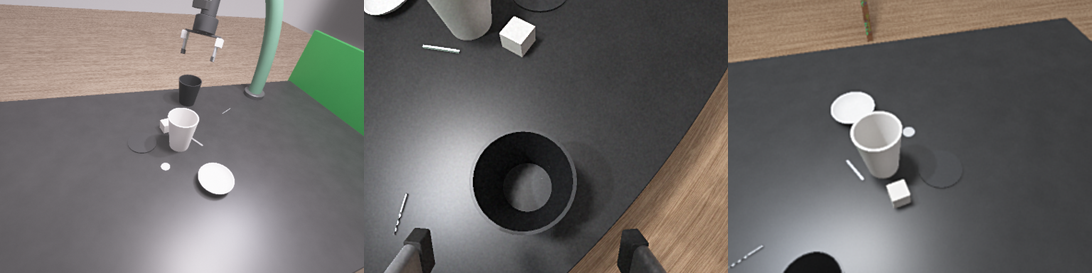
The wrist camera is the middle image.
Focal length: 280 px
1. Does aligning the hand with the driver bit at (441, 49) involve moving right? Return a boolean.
false
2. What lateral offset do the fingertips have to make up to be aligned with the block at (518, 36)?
left 0.010 metres
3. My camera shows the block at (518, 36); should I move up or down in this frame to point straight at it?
up
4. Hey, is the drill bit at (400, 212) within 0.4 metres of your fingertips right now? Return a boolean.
true
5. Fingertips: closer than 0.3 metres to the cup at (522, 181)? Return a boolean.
true
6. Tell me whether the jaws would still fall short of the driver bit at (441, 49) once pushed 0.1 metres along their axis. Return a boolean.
true
